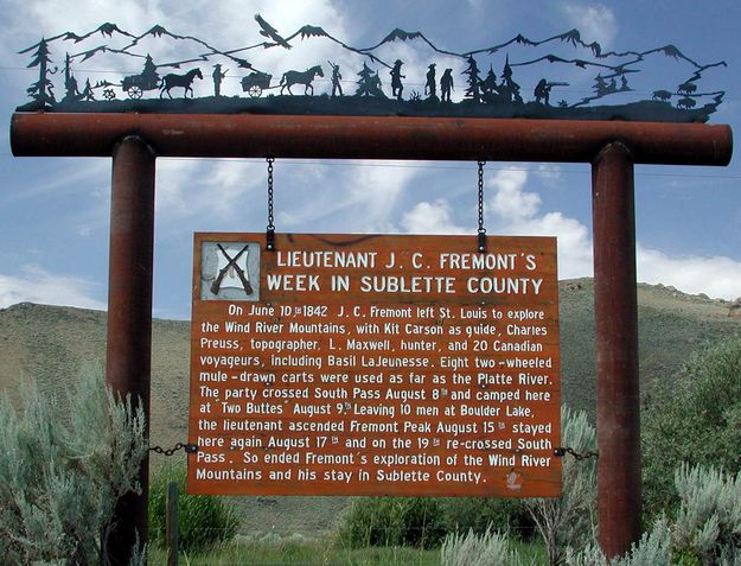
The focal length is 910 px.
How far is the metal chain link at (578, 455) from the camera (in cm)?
670.7
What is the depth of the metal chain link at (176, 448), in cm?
649.6
